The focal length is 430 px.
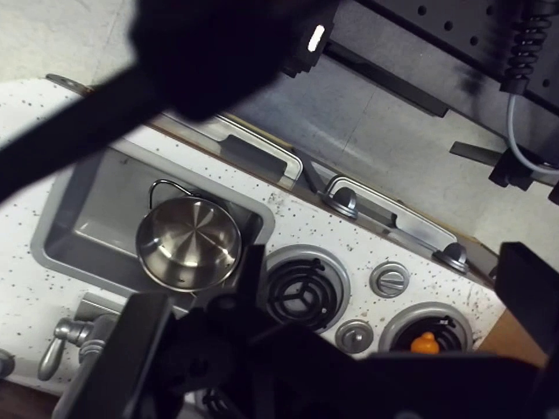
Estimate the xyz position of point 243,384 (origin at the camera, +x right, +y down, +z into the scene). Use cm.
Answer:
(-0.9, 4.2, 10.4)

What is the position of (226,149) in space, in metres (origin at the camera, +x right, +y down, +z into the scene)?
(-0.077, -0.088, 0.632)

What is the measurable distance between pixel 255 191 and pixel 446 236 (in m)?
0.367

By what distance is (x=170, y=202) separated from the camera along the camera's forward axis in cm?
55.4

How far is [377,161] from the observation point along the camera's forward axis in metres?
1.206

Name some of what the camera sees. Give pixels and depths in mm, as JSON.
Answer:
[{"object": "silver pot", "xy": [188, 244], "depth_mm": 565}]

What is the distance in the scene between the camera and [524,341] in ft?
1.795

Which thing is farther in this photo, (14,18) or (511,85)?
(14,18)

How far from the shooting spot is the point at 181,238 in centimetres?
56.3

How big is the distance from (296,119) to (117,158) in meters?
0.696

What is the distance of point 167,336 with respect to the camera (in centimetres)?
10.4

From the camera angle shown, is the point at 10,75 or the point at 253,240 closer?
the point at 253,240

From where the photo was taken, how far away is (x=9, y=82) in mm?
521

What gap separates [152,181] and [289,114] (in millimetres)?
679

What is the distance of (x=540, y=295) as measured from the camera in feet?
0.415

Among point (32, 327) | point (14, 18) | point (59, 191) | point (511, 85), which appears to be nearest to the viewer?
point (511, 85)

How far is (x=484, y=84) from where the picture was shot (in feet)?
1.221

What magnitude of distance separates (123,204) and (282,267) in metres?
0.233
